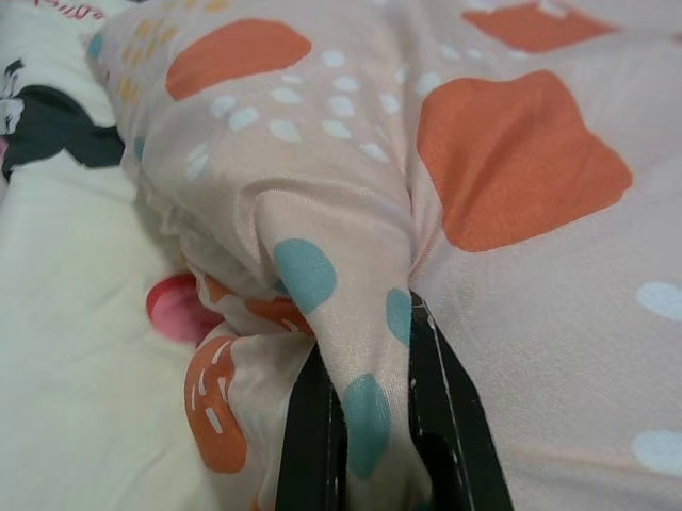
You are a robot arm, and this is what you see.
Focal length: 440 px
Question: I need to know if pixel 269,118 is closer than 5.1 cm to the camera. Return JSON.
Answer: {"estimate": false}

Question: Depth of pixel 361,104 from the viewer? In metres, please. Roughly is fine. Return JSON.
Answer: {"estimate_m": 0.13}

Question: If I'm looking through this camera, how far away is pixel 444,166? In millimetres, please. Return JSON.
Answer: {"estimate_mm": 124}

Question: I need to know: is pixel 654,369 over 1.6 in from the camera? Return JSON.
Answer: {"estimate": true}

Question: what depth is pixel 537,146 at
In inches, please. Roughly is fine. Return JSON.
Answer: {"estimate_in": 5}

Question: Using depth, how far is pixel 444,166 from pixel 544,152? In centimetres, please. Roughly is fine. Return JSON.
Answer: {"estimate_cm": 3}

